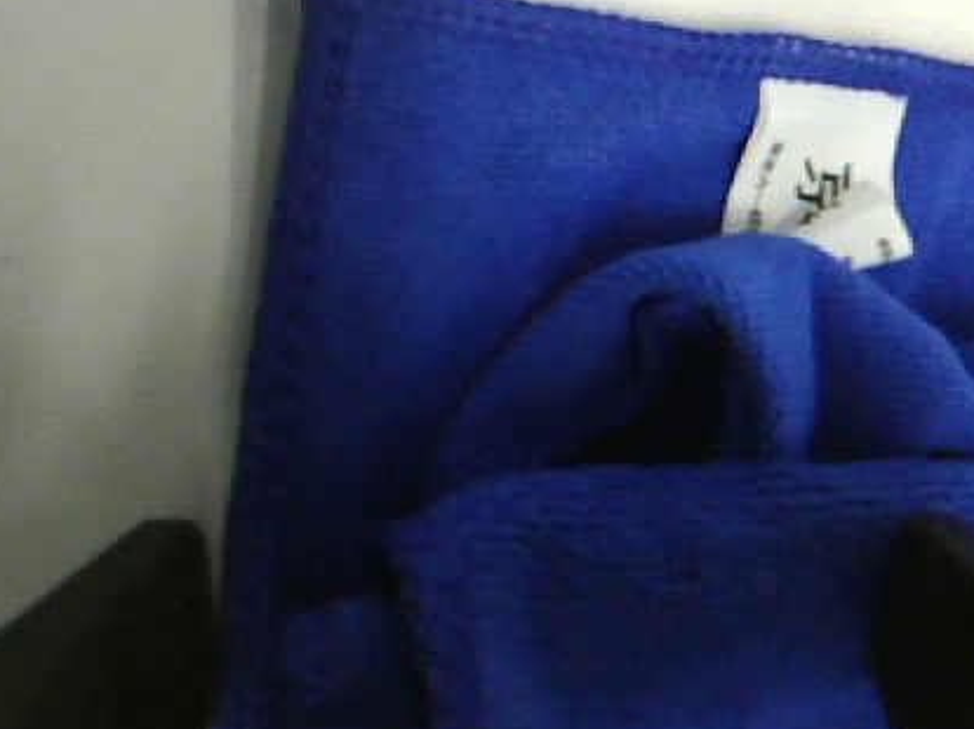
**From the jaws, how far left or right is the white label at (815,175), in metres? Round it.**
Measured sideways from the fingers, the position of the white label at (815,175) is 0.04 m to the right.

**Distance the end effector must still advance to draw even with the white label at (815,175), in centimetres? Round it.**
Projected onto the approach axis, the distance from the fingertips to the white label at (815,175) comes to 5 cm.

